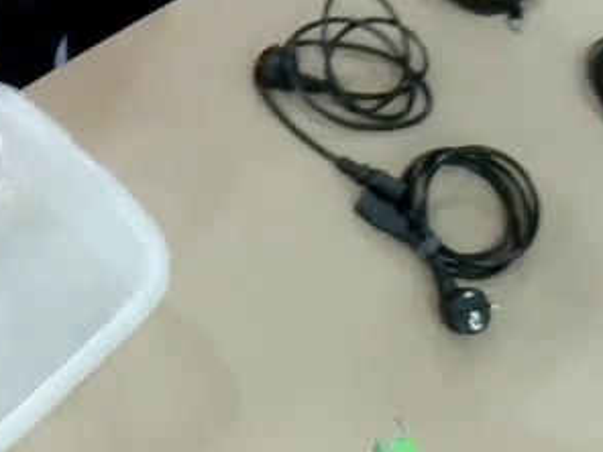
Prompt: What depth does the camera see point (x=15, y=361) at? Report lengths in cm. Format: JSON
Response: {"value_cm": 51.0}

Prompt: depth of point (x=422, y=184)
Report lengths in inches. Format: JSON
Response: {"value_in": 25.1}

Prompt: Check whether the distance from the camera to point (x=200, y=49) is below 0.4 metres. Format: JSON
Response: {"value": false}

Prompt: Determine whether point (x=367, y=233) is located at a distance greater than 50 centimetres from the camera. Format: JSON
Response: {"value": true}

